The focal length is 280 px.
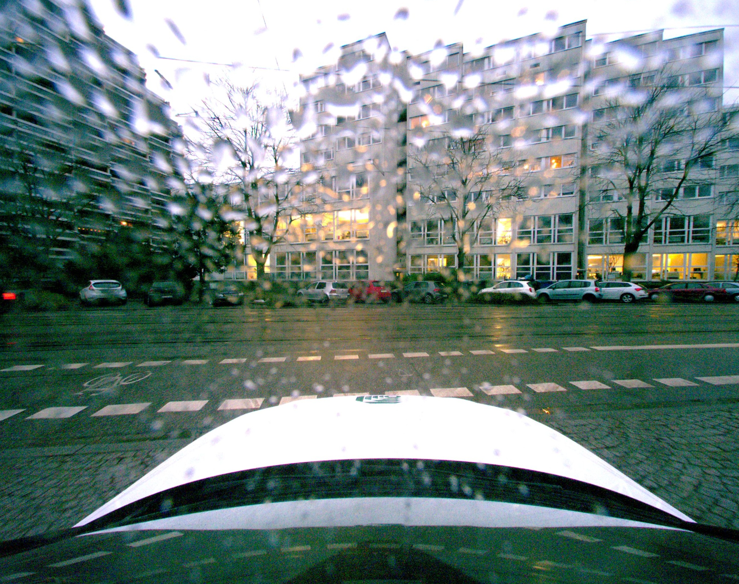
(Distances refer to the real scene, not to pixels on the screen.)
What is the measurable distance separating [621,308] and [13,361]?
21.2 m

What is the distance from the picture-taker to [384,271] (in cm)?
2841

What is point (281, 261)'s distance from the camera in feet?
98.4

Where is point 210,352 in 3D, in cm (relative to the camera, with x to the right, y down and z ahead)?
(-350, 131, 590)

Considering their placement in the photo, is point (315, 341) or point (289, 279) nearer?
point (315, 341)

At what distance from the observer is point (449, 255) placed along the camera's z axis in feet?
112

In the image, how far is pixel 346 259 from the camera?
32062mm

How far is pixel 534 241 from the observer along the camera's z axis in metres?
28.2

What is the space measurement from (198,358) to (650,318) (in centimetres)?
1442

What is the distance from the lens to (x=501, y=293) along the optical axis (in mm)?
17617

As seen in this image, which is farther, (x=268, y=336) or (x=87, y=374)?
(x=268, y=336)

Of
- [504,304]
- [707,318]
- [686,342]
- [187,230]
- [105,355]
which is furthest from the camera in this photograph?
[187,230]

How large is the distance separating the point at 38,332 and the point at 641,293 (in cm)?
2848

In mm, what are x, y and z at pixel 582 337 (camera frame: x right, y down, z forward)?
(5237, 1170, 6973)

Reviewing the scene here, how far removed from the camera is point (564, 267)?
27.4m

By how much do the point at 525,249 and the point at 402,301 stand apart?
17.1 meters

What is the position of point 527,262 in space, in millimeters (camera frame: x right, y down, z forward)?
(17845, -3178, 32371)

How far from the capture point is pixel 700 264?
2796cm

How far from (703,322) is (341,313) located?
1286 cm

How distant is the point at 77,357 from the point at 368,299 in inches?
516

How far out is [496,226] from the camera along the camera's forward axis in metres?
29.3

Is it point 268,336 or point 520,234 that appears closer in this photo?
point 268,336

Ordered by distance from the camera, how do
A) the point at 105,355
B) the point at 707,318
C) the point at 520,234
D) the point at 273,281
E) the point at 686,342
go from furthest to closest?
1. the point at 520,234
2. the point at 273,281
3. the point at 707,318
4. the point at 686,342
5. the point at 105,355
